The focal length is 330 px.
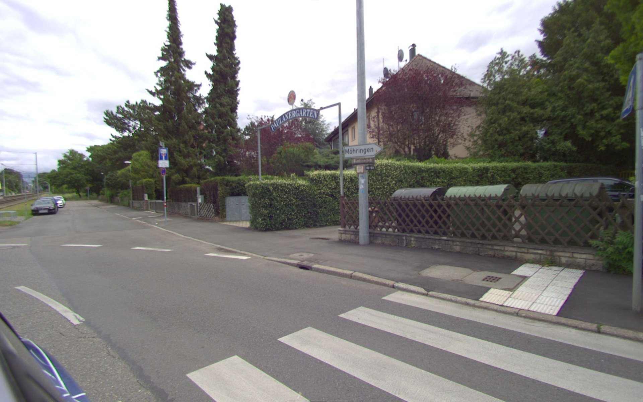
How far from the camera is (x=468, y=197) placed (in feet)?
24.1

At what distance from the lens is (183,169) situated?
960 inches

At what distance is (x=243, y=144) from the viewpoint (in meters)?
24.8

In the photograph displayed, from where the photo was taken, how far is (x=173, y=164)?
2347 cm

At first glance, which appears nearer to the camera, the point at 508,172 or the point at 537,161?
the point at 508,172

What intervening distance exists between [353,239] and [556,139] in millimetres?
13335

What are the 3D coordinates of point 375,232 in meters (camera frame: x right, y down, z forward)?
(1.57, 0.84, 8.86)

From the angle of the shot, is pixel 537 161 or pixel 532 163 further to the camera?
pixel 537 161

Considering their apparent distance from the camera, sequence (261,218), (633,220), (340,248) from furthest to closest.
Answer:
1. (261,218)
2. (340,248)
3. (633,220)

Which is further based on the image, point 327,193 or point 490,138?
point 490,138

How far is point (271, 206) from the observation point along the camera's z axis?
13.3 m

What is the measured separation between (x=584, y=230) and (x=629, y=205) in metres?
0.72

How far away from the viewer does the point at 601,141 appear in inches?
641

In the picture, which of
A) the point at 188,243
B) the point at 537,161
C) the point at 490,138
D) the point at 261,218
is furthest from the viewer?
the point at 537,161

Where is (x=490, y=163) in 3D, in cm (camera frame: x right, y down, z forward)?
(790, -159, 1515)

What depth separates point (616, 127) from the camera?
51.7ft

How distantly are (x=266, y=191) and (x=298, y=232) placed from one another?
2084mm

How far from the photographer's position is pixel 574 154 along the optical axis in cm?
1692

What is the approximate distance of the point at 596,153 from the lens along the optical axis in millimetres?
17242

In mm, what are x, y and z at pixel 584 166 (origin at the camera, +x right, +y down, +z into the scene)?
(13294, -1613, 16567)

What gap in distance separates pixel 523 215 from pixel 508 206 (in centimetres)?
63

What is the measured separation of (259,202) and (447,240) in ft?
25.6

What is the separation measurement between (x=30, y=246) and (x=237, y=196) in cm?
878
